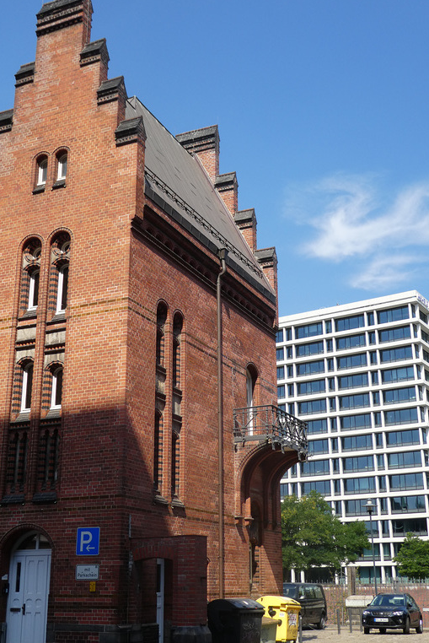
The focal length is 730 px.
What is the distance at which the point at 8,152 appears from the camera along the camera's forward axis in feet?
74.1

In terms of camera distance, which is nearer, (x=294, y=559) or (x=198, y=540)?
(x=198, y=540)

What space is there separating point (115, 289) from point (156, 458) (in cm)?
477

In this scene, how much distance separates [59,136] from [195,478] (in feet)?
35.6

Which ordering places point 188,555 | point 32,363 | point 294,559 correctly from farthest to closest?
point 294,559 > point 32,363 > point 188,555

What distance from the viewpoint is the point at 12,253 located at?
21.4 m

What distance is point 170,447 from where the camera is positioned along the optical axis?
20.4m

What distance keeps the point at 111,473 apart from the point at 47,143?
10217 mm

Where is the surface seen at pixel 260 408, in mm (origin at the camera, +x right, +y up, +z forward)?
(1649, -3103, 26129)

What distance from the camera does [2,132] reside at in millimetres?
22897

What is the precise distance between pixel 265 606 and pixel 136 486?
5778 millimetres

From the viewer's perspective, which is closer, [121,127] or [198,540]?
[198,540]

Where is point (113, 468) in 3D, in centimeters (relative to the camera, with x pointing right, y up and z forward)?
(-245, -356, 1780)

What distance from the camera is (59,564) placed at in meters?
17.7

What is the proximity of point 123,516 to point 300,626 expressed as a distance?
8.10m

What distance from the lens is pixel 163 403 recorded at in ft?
67.7

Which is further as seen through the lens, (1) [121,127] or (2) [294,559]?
(2) [294,559]

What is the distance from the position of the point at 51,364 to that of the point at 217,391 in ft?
20.1

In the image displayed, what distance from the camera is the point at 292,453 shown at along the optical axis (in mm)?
25099

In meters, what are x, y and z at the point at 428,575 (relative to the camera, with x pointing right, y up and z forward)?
(20.11, -23.87, 69.00)

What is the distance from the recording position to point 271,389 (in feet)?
92.1

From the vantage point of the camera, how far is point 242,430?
24431 millimetres

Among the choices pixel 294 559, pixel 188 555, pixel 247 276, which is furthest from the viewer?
pixel 294 559
